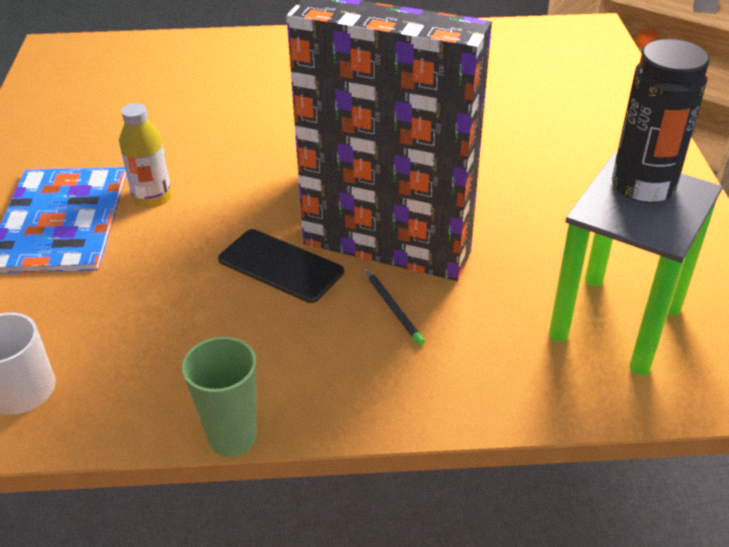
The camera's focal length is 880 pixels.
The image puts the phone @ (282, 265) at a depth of 105.8 cm.
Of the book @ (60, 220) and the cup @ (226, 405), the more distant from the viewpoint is the book.
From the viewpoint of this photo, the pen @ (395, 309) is 99.9 cm away.
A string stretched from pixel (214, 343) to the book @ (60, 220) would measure 40.9 cm.
